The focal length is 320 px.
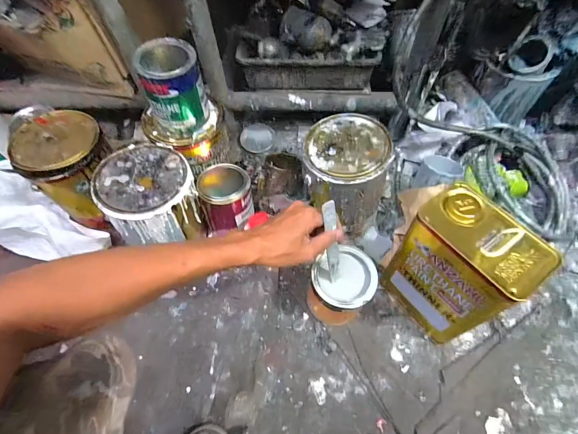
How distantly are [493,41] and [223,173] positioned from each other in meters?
0.664

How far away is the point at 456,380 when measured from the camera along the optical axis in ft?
1.871

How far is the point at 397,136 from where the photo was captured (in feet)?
2.703

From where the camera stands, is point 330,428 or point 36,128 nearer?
point 330,428

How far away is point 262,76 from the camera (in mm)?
731

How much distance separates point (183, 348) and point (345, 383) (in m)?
0.310

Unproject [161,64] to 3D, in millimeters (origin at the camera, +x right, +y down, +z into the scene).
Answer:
(-225, -271, 570)

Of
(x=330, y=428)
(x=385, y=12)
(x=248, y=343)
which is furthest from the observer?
(x=385, y=12)

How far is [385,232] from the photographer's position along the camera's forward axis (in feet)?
2.387

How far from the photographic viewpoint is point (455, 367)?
577 mm

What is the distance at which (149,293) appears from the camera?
309 millimetres

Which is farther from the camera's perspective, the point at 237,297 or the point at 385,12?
the point at 385,12

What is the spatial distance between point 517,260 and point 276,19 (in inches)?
28.37

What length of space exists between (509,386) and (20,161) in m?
0.965

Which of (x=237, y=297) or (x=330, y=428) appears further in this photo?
(x=237, y=297)

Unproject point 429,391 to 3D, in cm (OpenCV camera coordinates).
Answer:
(24.6, 30.6, 56.3)

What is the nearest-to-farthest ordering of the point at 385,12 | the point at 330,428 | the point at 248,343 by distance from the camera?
the point at 330,428
the point at 248,343
the point at 385,12

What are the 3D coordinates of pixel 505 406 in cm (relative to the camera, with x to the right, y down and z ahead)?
(37.6, 33.0, 55.9)

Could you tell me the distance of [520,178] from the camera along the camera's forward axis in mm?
712

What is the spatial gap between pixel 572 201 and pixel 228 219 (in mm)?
805

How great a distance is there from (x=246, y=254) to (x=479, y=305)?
32.9 centimetres

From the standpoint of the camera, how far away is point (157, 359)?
1.995 feet

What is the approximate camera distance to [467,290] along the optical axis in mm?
443
